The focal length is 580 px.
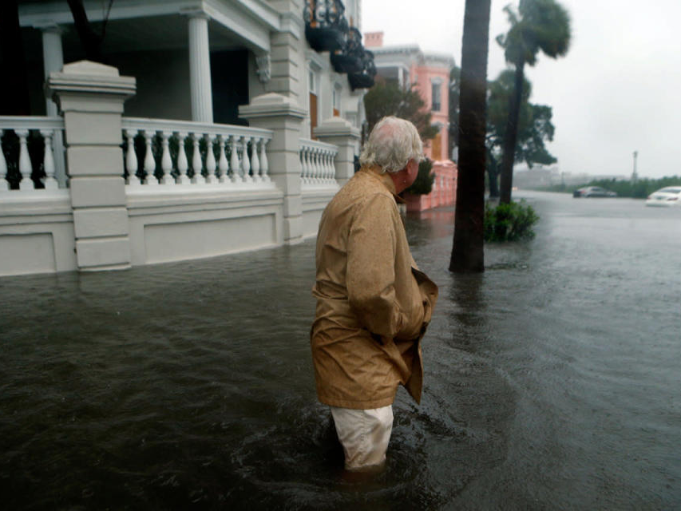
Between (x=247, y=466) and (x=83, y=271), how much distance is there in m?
5.79

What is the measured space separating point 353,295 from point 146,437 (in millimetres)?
1604

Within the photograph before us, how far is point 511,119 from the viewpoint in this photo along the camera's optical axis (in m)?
21.8

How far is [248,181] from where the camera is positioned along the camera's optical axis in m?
10.1

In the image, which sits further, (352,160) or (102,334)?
(352,160)

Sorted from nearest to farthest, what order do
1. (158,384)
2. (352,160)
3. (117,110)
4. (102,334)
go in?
(158,384) → (102,334) → (117,110) → (352,160)

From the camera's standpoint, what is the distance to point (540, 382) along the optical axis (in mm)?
3948

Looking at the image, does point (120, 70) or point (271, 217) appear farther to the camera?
point (120, 70)

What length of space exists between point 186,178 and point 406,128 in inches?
273

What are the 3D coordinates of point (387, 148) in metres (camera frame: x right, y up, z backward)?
(0.21, 0.48, -2.62)

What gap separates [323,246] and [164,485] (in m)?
1.34

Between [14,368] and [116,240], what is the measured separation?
155 inches

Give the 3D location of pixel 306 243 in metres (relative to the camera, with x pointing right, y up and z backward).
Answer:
(-0.67, 0.23, -11.42)

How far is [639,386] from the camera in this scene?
3.87 metres

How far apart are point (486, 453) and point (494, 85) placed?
50.6m

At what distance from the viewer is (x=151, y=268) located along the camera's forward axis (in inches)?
323

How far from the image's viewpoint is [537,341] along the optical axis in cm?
489

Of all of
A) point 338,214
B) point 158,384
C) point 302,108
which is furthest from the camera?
point 302,108

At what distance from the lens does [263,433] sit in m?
3.23

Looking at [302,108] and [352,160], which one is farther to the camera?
[352,160]

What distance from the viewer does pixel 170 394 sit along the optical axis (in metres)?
3.77

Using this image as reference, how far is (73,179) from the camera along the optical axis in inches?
299

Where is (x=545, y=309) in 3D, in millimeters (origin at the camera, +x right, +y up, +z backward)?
(2161, -568, -6043)
